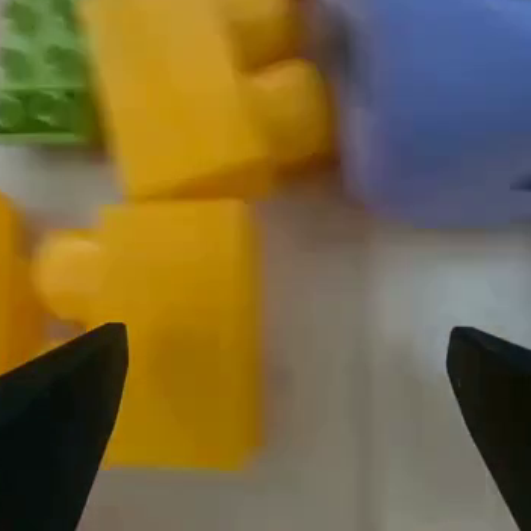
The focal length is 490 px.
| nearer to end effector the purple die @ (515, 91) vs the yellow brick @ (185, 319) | yellow brick |
